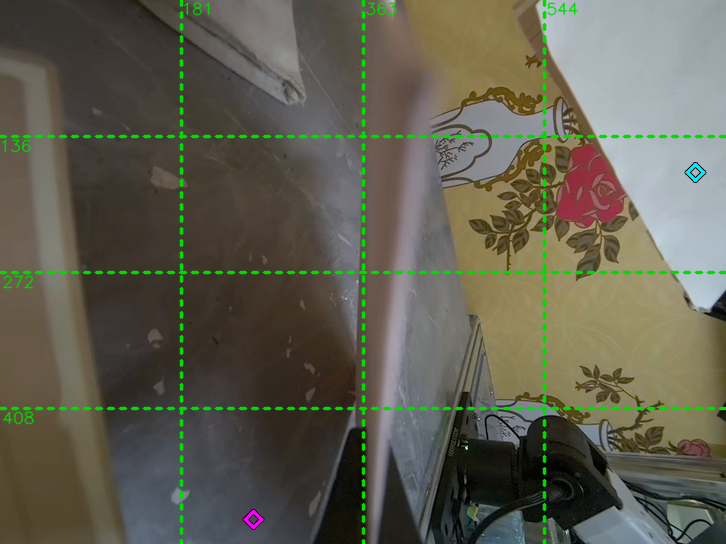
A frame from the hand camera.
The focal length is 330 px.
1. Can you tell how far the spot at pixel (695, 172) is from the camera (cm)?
17.1
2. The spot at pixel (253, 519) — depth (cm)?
15.0
